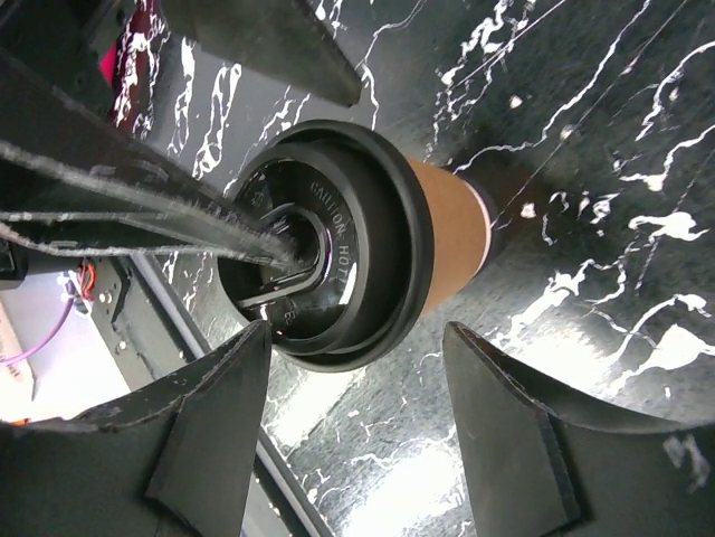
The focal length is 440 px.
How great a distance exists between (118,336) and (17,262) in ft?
0.389

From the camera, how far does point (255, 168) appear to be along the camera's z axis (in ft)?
0.496

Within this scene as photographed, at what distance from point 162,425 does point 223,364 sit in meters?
0.035

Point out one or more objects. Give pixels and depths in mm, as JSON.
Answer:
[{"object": "cup wall", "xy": [447, 229], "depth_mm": 156}]

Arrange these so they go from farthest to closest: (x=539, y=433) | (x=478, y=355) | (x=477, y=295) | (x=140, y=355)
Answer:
1. (x=140, y=355)
2. (x=477, y=295)
3. (x=478, y=355)
4. (x=539, y=433)

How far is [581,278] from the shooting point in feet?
0.619

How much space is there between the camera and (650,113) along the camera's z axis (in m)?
0.166

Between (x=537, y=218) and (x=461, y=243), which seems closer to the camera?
(x=461, y=243)

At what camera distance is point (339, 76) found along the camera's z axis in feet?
0.513

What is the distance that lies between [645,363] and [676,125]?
0.093 meters

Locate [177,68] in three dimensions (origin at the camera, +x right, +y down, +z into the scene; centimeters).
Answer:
(-15.0, -16.6, 35.2)

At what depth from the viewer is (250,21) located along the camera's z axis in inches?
5.73

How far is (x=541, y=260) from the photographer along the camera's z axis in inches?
7.79

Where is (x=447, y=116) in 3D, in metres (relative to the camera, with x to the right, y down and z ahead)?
(0.042, -0.077, 0.216)

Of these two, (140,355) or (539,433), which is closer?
(539,433)

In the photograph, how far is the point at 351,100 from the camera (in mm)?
166

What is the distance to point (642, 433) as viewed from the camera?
0.045m

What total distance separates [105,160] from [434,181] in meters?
0.107
